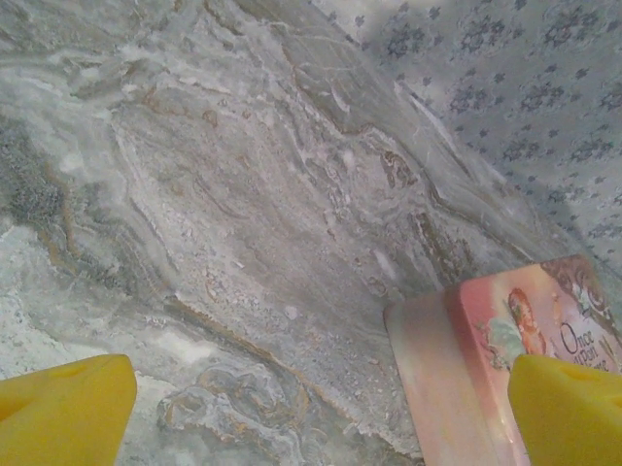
> How far should the end effector advance along its axis to be level with the pink box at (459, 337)?
I'd say 14.1 cm.
> Is the pink box right of the gripper or left of it?
That's right.
